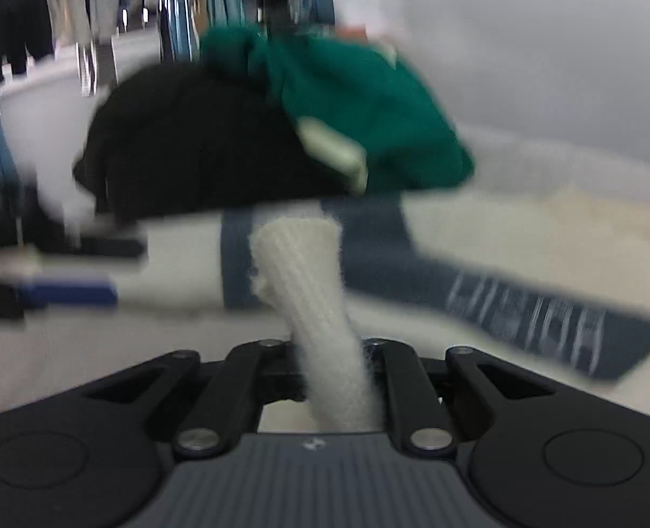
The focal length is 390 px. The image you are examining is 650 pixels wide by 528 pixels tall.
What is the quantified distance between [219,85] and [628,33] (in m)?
1.562

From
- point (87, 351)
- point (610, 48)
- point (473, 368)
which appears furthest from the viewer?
point (610, 48)

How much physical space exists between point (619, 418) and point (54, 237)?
0.871 feet

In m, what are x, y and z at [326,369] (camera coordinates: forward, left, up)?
(0.092, 0.000, -0.025)

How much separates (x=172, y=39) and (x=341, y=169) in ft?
3.702

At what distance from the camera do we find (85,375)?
25.6cm

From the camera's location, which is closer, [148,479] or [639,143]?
[148,479]

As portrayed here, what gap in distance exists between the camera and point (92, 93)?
57.19 inches

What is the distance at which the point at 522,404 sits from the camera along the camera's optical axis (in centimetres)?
6.4

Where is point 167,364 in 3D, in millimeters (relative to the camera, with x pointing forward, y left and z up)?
(81, 34, -23)

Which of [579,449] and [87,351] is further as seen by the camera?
[87,351]

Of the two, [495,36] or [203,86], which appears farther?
[495,36]

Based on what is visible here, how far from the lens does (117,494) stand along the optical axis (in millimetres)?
42

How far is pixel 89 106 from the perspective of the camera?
5.013 feet

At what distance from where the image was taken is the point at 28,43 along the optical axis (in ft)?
2.932

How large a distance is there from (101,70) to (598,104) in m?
2.074

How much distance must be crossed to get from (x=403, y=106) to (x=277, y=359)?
496mm

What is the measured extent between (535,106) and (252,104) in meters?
1.469

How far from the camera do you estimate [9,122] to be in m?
1.377

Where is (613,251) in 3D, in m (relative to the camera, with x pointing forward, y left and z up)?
(0.342, -0.304, 0.006)

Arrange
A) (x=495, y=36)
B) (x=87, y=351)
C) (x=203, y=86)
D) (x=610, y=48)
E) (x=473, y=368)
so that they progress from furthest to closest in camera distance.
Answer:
1. (x=495, y=36)
2. (x=610, y=48)
3. (x=203, y=86)
4. (x=87, y=351)
5. (x=473, y=368)

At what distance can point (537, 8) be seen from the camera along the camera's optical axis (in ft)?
4.009

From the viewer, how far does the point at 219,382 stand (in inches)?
2.98
